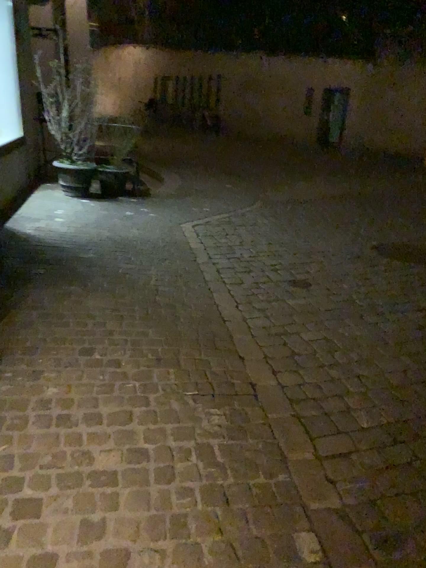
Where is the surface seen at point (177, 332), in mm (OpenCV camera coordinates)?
(-206, 328, 2793)

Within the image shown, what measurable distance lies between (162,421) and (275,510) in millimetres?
609

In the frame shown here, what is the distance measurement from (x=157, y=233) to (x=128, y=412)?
3.00 metres

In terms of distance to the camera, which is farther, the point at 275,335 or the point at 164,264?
the point at 164,264

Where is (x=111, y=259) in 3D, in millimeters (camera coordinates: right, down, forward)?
(-838, -150, 3879)

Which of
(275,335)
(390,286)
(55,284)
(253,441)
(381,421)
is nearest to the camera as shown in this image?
(253,441)

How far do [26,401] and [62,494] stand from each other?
0.57 meters

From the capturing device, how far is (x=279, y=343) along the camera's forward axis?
279 centimetres

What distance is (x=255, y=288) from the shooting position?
364 cm

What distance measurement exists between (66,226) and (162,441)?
319 centimetres

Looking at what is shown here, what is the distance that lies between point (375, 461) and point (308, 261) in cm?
262

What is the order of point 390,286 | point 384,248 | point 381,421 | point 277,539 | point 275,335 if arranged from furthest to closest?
1. point 384,248
2. point 390,286
3. point 275,335
4. point 381,421
5. point 277,539

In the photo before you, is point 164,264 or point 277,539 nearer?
point 277,539

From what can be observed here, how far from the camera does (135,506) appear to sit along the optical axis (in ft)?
5.18

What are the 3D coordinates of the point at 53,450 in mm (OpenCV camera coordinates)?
(-604, 656, 1782)

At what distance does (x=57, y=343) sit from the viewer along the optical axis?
251cm

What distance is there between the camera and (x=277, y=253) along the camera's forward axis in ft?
15.1

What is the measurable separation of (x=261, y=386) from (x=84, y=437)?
35.5 inches

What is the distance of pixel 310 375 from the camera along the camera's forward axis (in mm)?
2482

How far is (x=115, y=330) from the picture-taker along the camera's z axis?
2.72 metres

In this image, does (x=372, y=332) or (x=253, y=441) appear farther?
(x=372, y=332)

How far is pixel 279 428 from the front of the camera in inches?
80.3

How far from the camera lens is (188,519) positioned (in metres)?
1.55
